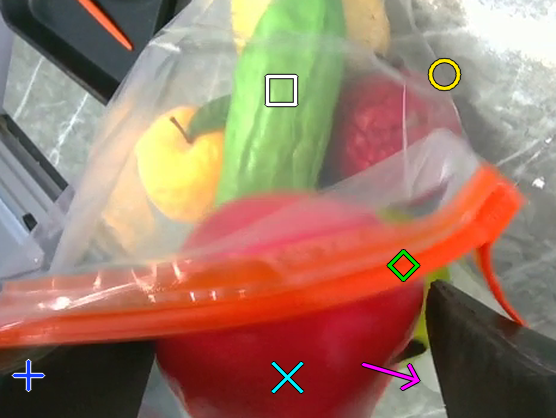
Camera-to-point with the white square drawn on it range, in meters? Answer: 0.20 metres
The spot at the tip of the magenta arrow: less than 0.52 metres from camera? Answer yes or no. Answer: yes
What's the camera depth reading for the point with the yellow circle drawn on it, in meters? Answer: 0.25 metres
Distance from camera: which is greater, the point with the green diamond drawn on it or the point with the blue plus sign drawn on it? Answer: the point with the green diamond drawn on it
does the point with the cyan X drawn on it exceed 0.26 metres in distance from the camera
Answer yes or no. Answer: no
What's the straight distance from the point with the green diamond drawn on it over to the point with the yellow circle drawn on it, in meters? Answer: 0.17 metres
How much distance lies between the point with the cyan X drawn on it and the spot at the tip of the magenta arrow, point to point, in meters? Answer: 0.20 metres
